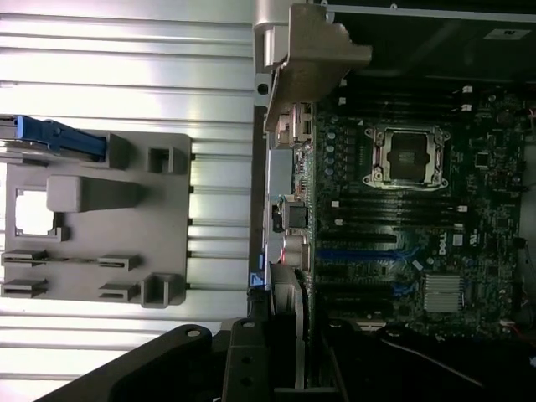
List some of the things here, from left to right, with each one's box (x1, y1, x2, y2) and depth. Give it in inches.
1. gray plastic tray: [3, 132, 191, 308], 15.6 in
2. green computer motherboard: [295, 77, 531, 338], 15.1 in
3. black RAM slot: [332, 206, 466, 218], 15.1 in
4. black RAM slot: [332, 202, 466, 214], 14.9 in
5. black RAM slot: [335, 87, 460, 106], 14.9 in
6. black RAM slot: [337, 105, 460, 123], 14.9 in
7. black RAM slot: [339, 192, 461, 204], 15.1 in
8. black RAM slot: [339, 198, 457, 209], 15.0 in
9. black RAM slot: [343, 214, 452, 224], 15.1 in
10. black RAM slot: [345, 219, 454, 230], 15.1 in
11. black RAM slot: [347, 96, 456, 115], 14.9 in
12. silver CPU socket: [363, 126, 451, 191], 15.0 in
13. silver heatsink: [424, 274, 462, 313], 15.1 in

